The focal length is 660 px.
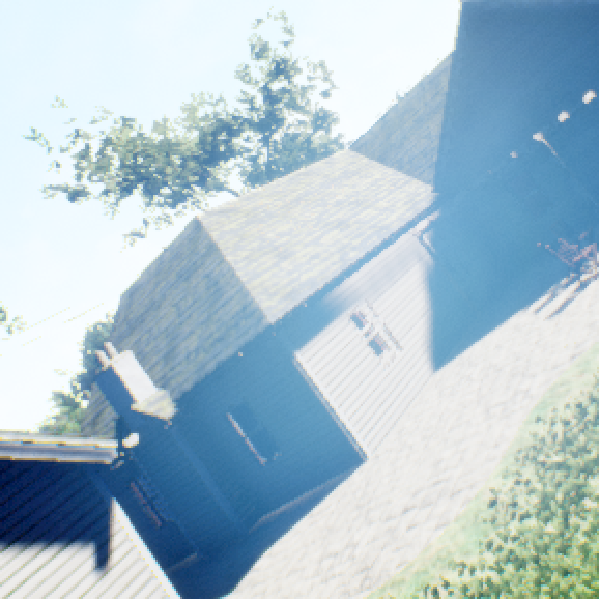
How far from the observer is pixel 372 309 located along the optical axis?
17130mm

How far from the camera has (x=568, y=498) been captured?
281 inches

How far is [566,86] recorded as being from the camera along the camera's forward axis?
18.4 m

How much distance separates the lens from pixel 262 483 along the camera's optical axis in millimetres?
17210

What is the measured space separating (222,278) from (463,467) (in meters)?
9.36

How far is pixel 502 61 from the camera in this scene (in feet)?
62.8

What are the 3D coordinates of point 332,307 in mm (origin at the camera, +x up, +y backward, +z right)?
(-80, -16313, 848)

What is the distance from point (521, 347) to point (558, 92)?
939 centimetres

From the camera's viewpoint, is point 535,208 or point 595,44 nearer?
point 595,44

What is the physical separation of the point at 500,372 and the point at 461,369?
98.0 inches

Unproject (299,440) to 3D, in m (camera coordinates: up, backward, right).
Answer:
(-2.96, -15.91, 0.09)

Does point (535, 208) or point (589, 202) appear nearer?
point (589, 202)

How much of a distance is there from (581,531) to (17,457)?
752 cm

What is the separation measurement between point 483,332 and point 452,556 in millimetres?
9684

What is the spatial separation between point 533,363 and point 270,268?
7.53m

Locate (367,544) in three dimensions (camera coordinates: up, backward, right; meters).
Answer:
(-3.44, -10.66, 1.07)

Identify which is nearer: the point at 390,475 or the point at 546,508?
the point at 546,508

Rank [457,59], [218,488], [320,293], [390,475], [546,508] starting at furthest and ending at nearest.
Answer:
[457,59], [218,488], [320,293], [390,475], [546,508]

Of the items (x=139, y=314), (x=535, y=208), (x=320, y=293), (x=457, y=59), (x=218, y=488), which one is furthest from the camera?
(x=535, y=208)

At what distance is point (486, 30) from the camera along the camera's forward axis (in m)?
19.0

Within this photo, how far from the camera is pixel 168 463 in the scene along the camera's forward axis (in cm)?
1792

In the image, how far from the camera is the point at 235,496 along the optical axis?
57.5ft

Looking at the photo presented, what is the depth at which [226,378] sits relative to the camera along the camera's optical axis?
54.0 ft
